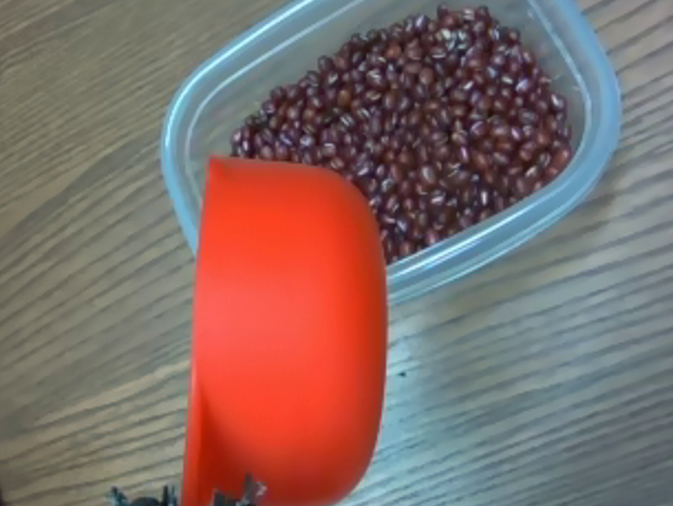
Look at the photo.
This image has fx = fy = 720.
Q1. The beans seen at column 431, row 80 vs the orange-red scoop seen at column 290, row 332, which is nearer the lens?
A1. Looks like the orange-red scoop.

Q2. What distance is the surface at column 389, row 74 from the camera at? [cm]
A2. Looks like 30.0 cm.

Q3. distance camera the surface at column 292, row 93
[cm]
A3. It's 31.3 cm away.

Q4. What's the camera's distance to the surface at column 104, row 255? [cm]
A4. About 36.7 cm.

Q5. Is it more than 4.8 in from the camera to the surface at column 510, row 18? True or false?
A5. true

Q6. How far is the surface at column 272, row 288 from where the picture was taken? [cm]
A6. About 9.7 cm from the camera.

